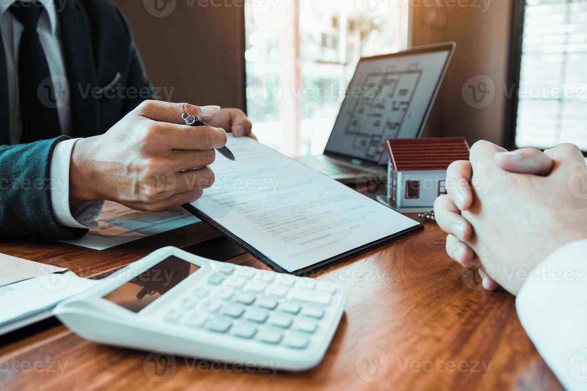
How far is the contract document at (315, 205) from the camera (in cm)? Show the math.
Endpoints: (227, 134), (416, 231)
True size ≈ 30.3 cm
Apparent size = √((416 - 227)² + (231 - 134)²) = 212 px
Focal length ≈ 390 px
Depth = focal length · true size / apparent size = 390 · 30.3 / 212 = 55.7 cm
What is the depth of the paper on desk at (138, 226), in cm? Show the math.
Endpoints: (63, 241), (181, 207)
True size ≈ 19.1 cm
Apparent size = √((181 - 63)² + (241 - 207)²) = 123 px
Depth = focal length · true size / apparent size = 390 · 19.1 / 123 = 60.6 cm
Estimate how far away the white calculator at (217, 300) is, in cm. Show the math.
Endpoints: (58, 304), (330, 344)
True size ≈ 19.7 cm
Apparent size = √((330 - 58)² + (344 - 304)²) = 275 px
Depth = focal length · true size / apparent size = 390 · 19.7 / 275 = 27.9 cm
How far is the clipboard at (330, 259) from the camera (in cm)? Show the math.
Endpoints: (184, 207), (423, 228)
True size ≈ 27.8 cm
Apparent size = √((423 - 184)² + (228 - 207)²) = 240 px
Depth = focal length · true size / apparent size = 390 · 27.8 / 240 = 45.2 cm
